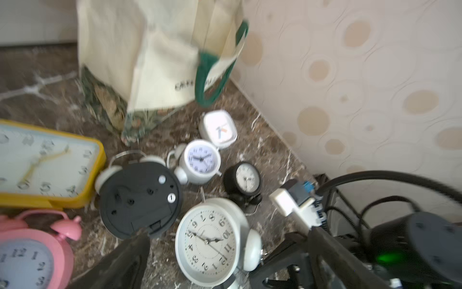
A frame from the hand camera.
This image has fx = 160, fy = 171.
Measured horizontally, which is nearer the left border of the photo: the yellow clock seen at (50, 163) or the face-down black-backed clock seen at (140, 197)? the yellow clock
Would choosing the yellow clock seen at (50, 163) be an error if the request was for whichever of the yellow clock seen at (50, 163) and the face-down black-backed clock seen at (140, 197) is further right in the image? yes
